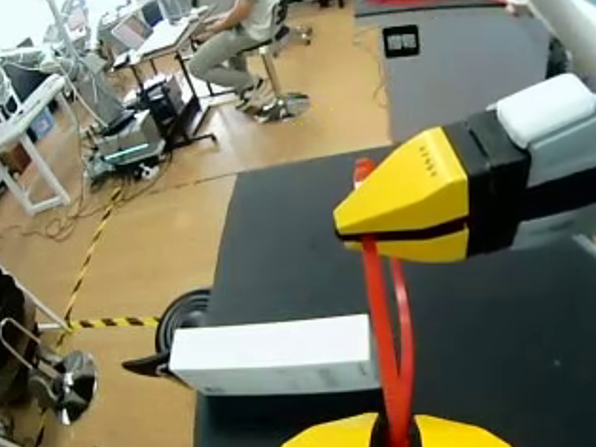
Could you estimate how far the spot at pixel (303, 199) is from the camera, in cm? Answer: 82 cm
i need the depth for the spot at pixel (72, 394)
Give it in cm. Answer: 161 cm
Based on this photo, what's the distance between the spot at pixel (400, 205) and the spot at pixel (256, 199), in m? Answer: 0.75 m
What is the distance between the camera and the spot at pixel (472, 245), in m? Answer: 0.14 m
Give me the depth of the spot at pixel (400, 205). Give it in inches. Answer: 5 in
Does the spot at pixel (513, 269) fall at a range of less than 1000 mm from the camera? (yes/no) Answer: Yes
